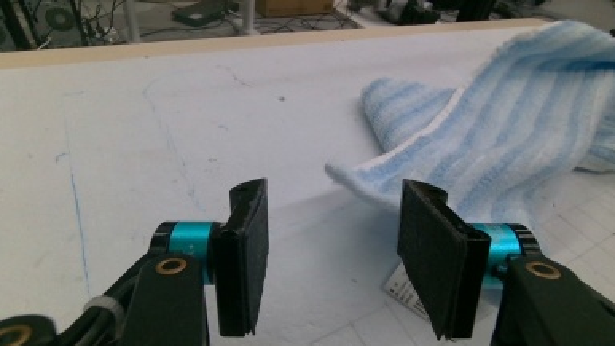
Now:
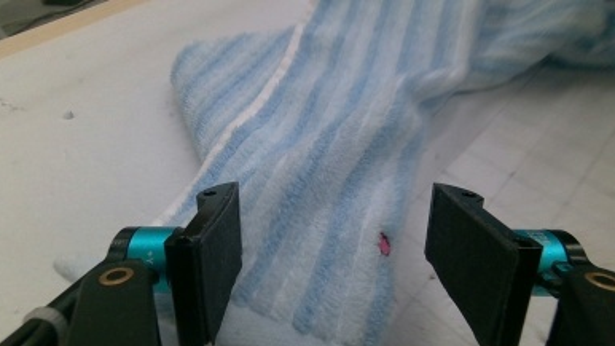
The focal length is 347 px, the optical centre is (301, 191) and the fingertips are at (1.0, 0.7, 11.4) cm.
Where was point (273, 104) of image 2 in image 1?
[440, 132]
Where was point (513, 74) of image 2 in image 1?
out of view
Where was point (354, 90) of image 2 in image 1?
[501, 136]
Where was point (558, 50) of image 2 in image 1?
out of view
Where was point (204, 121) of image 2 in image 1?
[394, 127]
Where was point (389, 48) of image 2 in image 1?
[528, 116]
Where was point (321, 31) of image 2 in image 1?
[473, 97]
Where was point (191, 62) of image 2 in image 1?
[383, 89]
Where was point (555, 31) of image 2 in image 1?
out of view
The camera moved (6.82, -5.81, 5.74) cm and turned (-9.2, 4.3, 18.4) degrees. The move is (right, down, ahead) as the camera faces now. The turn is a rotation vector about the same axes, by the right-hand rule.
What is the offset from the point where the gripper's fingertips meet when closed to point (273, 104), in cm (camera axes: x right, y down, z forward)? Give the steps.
In image 1: (440, 132)
Lens distortion: small
With the camera's turn undone = (440, 132) rotated by (9.2, -4.3, -18.4) degrees = (382, 37)
Parallax in x = 382 − 273 = 109 px
Pixels from centre = 382 − 301 = 81 px
Depth = (focal length × move right − pixels from centre × move ahead) / parallax = (347 × 6.82 − 81 × 5.74) / 109 = (2366.54 − 464.94) / 109 = 1901.6 / 109 = 17.4 cm
Right of the camera = (x − centre x) × depth / focal length = (273 − 301) × 17.4 / 347 = -1.4 cm
Down from the camera = (y − centre y) × depth / focal length = (104 − 191) × 17.4 / 347 = -4.4 cm
Offset = (right, down, depth) − fingertips = (-1.4, -4.4, 17.4) − (1.0, 0.7, 11.4) = (-2.4, -5.1, 6.0) cm
Between the fingers? no
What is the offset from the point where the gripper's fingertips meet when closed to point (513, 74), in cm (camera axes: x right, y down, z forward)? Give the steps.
In image 1: out of view, so can't triangulate
Estimated depth ≈ 19.0 cm
Right of the camera ≈ 11.8 cm
Down from the camera ≈ -6.5 cm
Offset = (right, down, depth) − fingertips = (11.8, -6.5, 19.0) − (1.0, 0.7, 11.4) = (10.8, -7.2, 7.6) cm
Between the fingers? no
